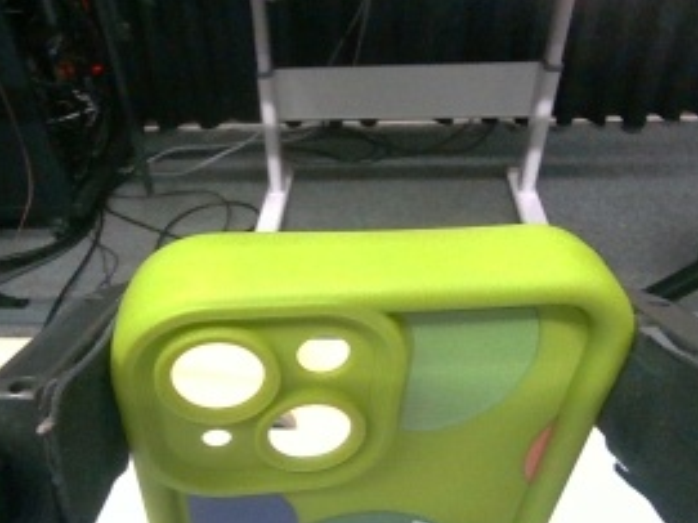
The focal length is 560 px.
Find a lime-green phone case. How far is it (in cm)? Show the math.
Pixel: (364, 374)
Endpoints: (122, 410), (596, 410)
Apparent size = 596 − 122 = 474 px
Physical size ≈ 7.0 cm
Depth = focal length × physical size / apparent size = 560 × 7.0 / 474 = 8.3 cm
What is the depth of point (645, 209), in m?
1.619
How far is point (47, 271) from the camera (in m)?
1.542
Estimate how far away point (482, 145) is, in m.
1.955
